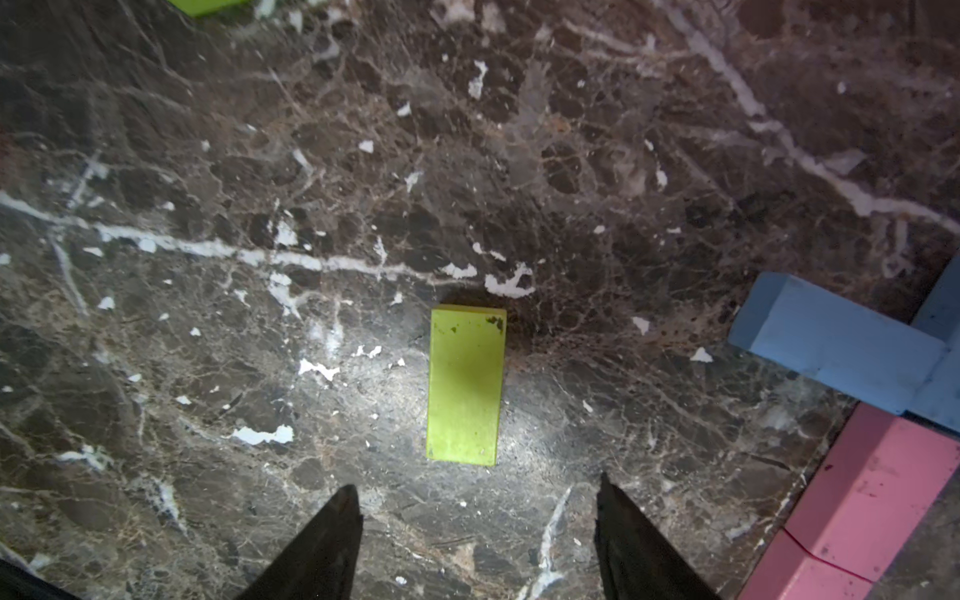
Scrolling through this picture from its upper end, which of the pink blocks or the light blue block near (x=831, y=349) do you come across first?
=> the light blue block
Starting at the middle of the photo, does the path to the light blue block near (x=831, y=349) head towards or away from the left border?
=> away from
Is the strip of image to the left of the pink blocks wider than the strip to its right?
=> yes
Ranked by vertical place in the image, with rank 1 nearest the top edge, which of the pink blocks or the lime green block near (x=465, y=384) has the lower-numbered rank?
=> the lime green block
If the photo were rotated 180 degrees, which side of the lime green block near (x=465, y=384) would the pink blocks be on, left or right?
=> left
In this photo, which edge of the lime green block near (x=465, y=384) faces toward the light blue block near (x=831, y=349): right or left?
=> right
